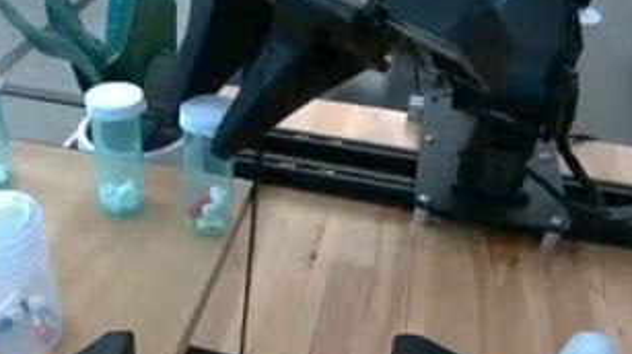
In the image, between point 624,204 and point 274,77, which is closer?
point 274,77

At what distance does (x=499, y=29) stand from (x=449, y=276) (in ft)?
0.974

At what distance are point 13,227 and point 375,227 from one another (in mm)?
400

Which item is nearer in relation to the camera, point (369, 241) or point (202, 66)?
point (202, 66)

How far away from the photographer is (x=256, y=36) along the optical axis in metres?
0.326

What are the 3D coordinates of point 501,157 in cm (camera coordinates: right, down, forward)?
(15.0, -1.4, 58.6)

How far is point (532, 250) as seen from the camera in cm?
58.7

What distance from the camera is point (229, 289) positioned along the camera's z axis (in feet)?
1.646

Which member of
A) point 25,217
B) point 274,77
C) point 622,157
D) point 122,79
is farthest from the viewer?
point 622,157

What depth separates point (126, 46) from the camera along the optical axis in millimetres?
444

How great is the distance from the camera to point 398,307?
508 millimetres

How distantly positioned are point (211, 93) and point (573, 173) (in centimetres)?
38.3

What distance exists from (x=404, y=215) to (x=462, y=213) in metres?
0.050

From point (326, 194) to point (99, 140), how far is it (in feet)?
1.104

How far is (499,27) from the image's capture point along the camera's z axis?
0.285 meters

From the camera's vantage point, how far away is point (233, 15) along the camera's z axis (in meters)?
0.315

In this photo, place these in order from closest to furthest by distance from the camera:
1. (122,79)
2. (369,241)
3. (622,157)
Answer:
(122,79) < (369,241) < (622,157)

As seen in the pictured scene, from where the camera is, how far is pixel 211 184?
31.0 cm

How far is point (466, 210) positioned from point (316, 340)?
0.194 m

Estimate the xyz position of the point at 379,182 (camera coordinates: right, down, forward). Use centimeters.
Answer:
(5.5, 0.6, 62.2)

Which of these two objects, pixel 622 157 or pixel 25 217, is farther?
pixel 622 157

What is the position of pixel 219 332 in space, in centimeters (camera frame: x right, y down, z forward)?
(-6.9, 11.0, 46.2)

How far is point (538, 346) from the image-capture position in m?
0.489
